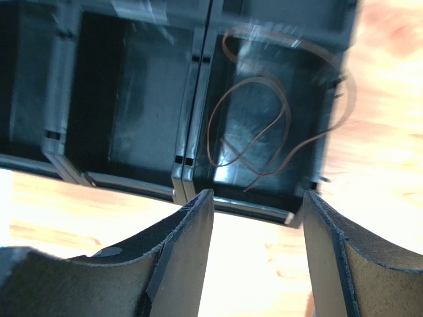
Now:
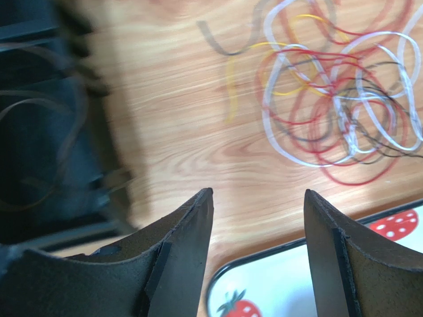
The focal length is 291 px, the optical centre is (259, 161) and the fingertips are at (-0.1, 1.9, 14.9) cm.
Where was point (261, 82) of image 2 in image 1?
out of view
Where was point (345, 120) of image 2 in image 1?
out of view
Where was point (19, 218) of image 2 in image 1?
[207, 171]
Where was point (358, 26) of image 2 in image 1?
out of view
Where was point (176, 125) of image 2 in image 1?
[361, 149]
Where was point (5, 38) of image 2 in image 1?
[310, 39]
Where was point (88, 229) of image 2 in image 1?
[266, 209]
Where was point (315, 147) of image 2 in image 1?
out of view
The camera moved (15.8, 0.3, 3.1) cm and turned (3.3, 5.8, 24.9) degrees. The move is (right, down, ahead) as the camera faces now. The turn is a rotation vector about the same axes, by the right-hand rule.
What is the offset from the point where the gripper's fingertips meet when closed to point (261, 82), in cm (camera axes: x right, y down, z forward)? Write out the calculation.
Match in image 1: out of view, so can't triangulate
Depth by eye ~ 30.9 cm
Right of the camera = (x - centre x) * depth / focal length = (261 - 259) * 30.9 / 291 = 0.2 cm
Down from the camera = (y - centre y) * depth / focal length = (82 - 161) * 30.9 / 291 = -8.4 cm
Offset = (right, down, depth) - fingertips = (0.2, -8.4, 30.9) - (-0.1, 1.9, 14.9) = (0.3, -10.3, 16.0) cm
Between the fingers? no
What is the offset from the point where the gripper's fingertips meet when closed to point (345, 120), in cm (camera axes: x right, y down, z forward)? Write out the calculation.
Match in image 1: out of view, so can't triangulate
Depth by eye ~ 31.8 cm
Right of the camera = (x - centre x) * depth / focal length = (345 - 259) * 31.8 / 291 = 9.4 cm
Down from the camera = (y - centre y) * depth / focal length = (120 - 161) * 31.8 / 291 = -4.5 cm
Offset = (right, down, depth) - fingertips = (9.4, -4.5, 31.8) - (-0.1, 1.9, 14.9) = (9.5, -6.4, 16.9) cm
Between the fingers? no
